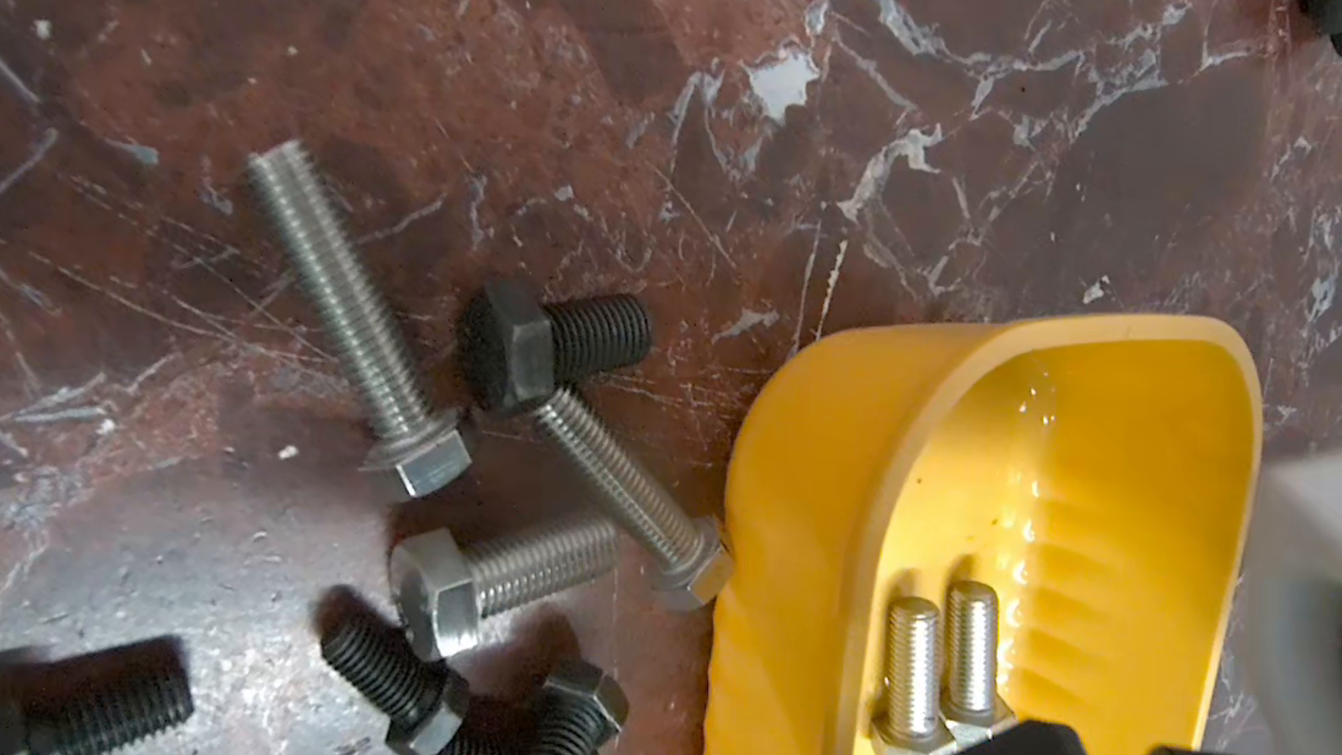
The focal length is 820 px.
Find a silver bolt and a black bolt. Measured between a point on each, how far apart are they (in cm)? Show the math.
Silver bolt: at (686, 541), depth ≈ 20.3 cm
Black bolt: at (531, 347), depth ≈ 16.2 cm
Difference in the image plane ≈ 5.3 cm
Depth difference = 20.3 - 16.2 = 4.1 cm
Total distance = √(difference in the image plane² + depth difference²) = √(5.3² + 4.1²) = 6.7 cm
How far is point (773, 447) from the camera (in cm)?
19.9
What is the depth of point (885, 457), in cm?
16.3
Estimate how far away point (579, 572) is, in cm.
19.0
